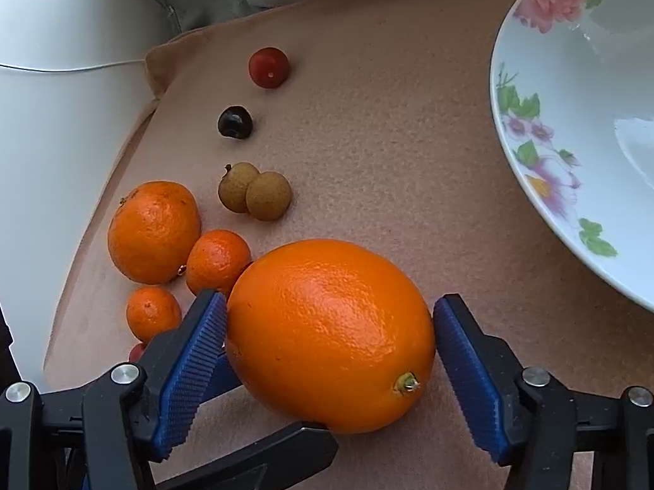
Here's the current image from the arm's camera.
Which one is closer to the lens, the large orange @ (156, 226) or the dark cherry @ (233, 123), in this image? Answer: large orange
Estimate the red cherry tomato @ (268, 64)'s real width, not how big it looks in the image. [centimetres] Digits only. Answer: 3.1
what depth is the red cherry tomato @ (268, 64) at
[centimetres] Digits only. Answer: 27.0
